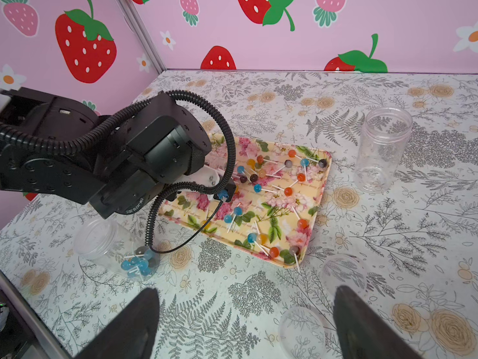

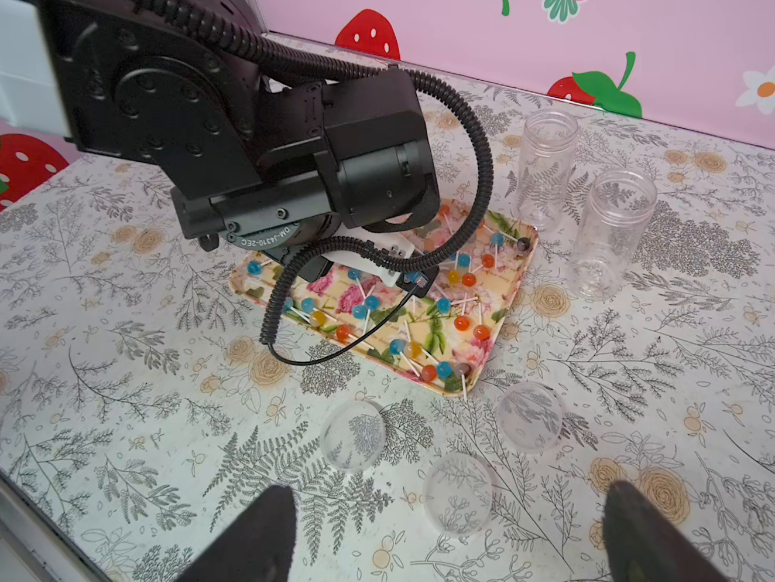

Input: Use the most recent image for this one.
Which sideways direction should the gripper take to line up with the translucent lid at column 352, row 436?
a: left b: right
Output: a
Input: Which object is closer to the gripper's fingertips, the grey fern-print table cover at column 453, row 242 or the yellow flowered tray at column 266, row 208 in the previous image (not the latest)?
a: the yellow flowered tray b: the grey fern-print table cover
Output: a
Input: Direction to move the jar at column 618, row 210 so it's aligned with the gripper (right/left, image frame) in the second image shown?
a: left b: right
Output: a
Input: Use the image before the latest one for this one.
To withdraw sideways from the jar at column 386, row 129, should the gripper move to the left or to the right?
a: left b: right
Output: a
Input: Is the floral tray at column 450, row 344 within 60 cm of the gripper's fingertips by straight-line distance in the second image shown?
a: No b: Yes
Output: b
